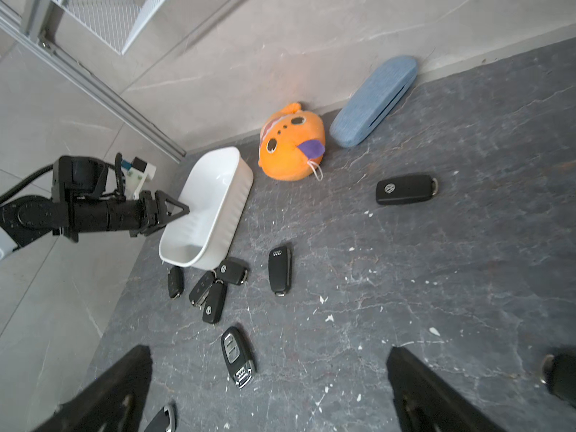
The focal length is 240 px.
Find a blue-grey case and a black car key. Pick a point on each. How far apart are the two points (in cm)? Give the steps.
Blue-grey case: pixel (385, 86), depth ≈ 37.0 cm
Black car key: pixel (236, 350), depth ≈ 35.4 cm
Difference across the image ≈ 42.9 cm
Depth difference = 37.0 − 35.4 = 1.6 cm
Total distance = √(difference across the image² + depth difference²) = √(42.9² + 1.6²) = 42.9 cm
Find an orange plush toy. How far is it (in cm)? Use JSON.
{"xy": [291, 148], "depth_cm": 36.5}
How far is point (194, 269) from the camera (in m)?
0.520
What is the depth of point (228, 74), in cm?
51.7
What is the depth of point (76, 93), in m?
0.640
